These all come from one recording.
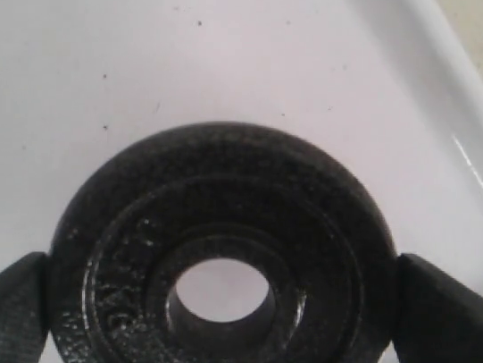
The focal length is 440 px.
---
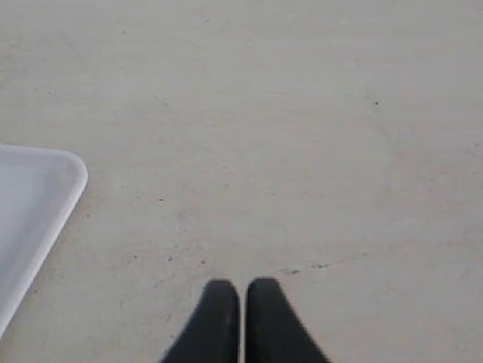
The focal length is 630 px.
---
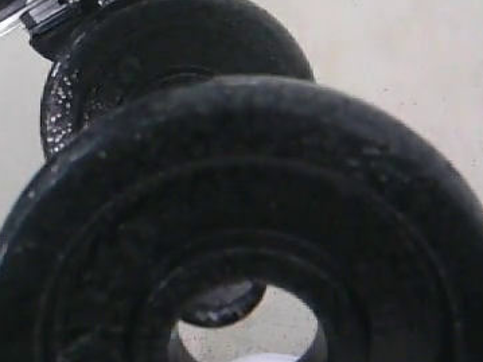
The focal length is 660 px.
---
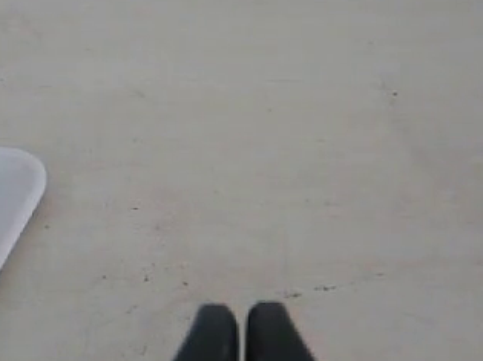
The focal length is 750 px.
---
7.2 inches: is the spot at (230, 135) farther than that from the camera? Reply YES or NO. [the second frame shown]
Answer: YES
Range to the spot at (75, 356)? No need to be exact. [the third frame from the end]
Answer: About 12 inches.
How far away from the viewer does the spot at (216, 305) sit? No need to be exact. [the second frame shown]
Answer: The spot at (216, 305) sits about 4 inches away.
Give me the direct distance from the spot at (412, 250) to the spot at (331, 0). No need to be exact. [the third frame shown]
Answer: My estimate is 16 inches.
